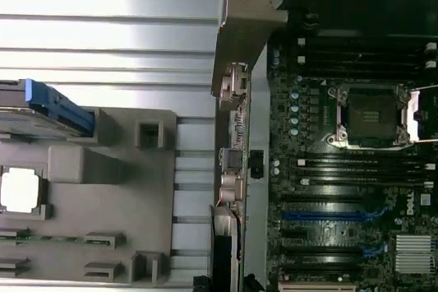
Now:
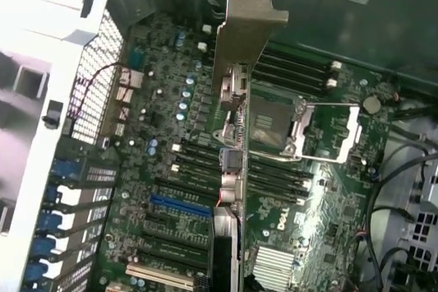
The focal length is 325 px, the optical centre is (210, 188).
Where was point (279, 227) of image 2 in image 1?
[409, 212]
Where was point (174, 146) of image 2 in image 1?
[300, 162]
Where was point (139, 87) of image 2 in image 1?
hidden
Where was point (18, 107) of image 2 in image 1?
[129, 160]
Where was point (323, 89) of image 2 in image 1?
[421, 72]
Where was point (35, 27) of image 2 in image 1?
[124, 79]
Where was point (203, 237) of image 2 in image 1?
[340, 240]
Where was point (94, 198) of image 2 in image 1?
hidden
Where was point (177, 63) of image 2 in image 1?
[276, 81]
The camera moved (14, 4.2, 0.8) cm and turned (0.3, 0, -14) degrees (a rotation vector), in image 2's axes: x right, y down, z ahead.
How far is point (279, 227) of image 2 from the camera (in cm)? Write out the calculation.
Match in image 1: (409, 212)
Lens distortion: small
Corrected for the turn = (409, 212) rotated by (-0.3, 0, 14) degrees = (397, 261)
Shift in x = 397 - 279 = 118 px
Pixels from centre = 397 - 210 = 187 px
Depth = (focal length · move right - pixels from centre · move ahead) / shift = (325 · 14 - 187 · 0.8) / 118 = (4550 - 149.6) / 118 = 4400.4 / 118 = 37.3 cm
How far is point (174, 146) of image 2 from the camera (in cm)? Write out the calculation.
Match in image 1: (300, 162)
Lens distortion: small
Corrected for the turn = (300, 162) rotated by (-0.3, 0, 14) degrees = (303, 186)
Shift in x = 303 - 174 = 129 px
Pixels from centre = 303 - 210 = 93 px
Depth = (focal length · move right - pixels from centre · move ahead) / shift = (325 · 14 - 93 · 0.8) / 129 = (4550 - 74.4) / 129 = 4475.6 / 129 = 34.7 cm
